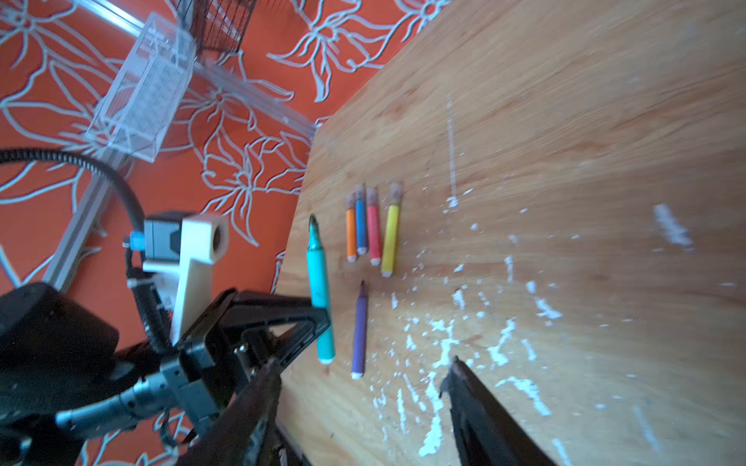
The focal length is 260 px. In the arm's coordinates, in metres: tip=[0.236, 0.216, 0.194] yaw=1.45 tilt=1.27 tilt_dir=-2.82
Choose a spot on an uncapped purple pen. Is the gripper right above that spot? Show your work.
Uncapped purple pen: pixel (359, 330)
Going straight down, the gripper lands at: (566, 388)
Error right in the picture ≈ -0.226 m
Error up in the picture ≈ 0.076 m
Picture right, in the arm's axes = (cos(yaw), sin(yaw)) = (cos(1.45), sin(1.45)) = (0.121, 0.993)
Picture up, in the arm's axes = (-sin(yaw), cos(yaw)) = (-0.993, 0.121)
Move = error right × picture right + error up × picture up = -0.226 × (0.121, 0.993) + 0.076 × (-0.993, 0.121) = (-0.103, -0.215) m
New position = tip + move = (0.236, 0.216) + (-0.103, -0.215) = (0.133, 0.001) m
Distance to move = √((-0.103)² + (-0.215)²) = 0.238 m
Lined up (within 0.02 m)? 0.238 ≥ 0.02, so no
